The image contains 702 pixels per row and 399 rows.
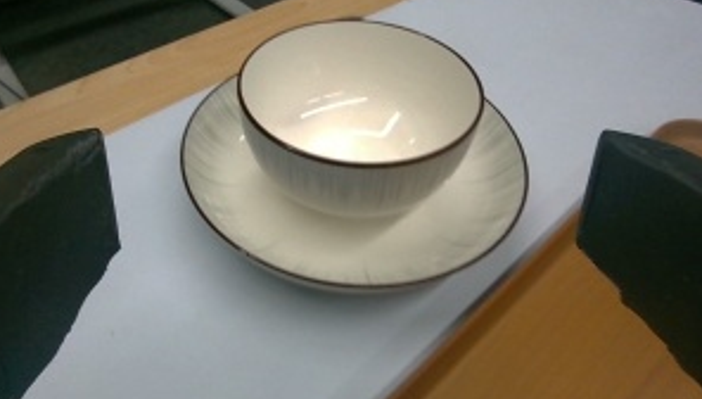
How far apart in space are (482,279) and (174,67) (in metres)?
0.29

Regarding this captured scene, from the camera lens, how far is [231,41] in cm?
43.4

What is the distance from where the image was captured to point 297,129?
29.1cm

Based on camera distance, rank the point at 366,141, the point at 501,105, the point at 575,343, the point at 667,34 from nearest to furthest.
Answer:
the point at 575,343 → the point at 366,141 → the point at 501,105 → the point at 667,34

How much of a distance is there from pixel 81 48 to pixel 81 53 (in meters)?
0.02

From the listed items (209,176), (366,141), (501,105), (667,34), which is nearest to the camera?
(209,176)

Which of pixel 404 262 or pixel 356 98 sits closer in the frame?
pixel 404 262

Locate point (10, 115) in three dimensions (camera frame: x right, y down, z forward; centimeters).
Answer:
(-24.3, -6.0, 34.6)

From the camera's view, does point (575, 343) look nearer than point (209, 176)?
Yes

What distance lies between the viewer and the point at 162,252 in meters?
0.25

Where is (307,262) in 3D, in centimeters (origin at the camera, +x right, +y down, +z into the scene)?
(-2.1, 3.0, 24.6)

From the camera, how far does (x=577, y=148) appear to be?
0.33 meters

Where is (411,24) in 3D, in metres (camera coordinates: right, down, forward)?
(0.050, -0.146, 0.429)

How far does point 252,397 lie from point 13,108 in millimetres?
290

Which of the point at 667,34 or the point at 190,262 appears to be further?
the point at 667,34

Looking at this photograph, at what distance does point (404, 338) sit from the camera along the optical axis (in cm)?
23.4

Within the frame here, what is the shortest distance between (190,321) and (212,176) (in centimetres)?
7.9

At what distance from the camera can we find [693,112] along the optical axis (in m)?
0.37

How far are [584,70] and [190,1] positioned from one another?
170.7 cm

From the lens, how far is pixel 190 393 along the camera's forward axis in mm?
207

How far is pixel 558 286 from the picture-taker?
25.8 centimetres

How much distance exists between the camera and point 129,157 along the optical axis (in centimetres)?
29.9

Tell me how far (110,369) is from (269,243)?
88mm
